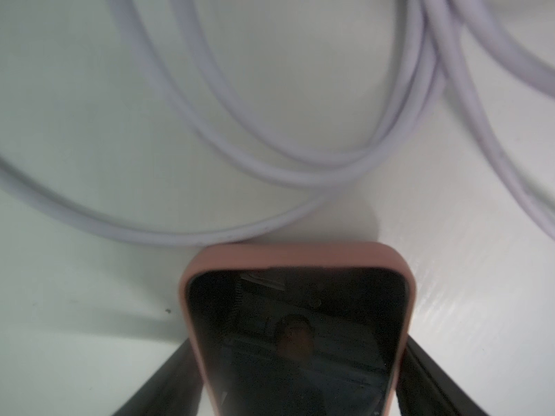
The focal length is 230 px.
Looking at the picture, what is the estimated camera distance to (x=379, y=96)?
0.064m

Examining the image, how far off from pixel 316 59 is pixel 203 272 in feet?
0.207

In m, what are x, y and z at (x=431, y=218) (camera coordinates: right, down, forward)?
(0.056, 0.004, 0.080)

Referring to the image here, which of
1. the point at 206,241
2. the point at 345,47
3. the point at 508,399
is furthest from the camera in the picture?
the point at 508,399

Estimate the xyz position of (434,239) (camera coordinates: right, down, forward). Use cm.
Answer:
(6.0, 1.1, 8.4)

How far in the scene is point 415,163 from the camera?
0.072 metres

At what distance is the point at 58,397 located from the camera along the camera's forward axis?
10.8 cm

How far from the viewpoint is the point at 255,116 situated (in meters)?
0.065

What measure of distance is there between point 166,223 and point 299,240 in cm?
4.4

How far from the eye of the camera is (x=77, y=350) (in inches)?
3.87

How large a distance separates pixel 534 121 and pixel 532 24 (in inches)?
1.03

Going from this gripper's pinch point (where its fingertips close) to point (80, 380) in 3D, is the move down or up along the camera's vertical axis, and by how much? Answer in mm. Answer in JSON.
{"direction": "down", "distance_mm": 18}

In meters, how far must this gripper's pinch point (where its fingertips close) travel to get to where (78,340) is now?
0.084

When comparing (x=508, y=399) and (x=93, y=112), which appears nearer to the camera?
(x=93, y=112)

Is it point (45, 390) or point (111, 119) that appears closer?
point (111, 119)

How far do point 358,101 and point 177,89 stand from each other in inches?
1.92

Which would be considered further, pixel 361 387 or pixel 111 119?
pixel 361 387

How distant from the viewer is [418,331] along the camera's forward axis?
10.3 centimetres

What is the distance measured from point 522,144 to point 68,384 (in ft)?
0.632

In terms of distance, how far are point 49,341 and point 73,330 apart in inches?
0.43

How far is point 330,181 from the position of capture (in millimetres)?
73

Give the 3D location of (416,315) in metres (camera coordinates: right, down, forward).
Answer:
(0.063, 0.045, 0.099)

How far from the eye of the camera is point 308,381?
8.8cm

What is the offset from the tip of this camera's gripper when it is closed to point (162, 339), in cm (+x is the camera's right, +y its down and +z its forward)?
(-5.4, 0.0, 0.3)

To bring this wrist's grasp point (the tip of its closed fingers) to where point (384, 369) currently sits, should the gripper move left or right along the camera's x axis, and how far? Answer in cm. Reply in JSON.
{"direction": "right", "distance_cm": 3.1}

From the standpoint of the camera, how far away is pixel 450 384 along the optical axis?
0.200ft

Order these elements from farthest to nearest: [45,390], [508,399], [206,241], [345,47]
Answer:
[508,399] > [45,390] > [206,241] > [345,47]
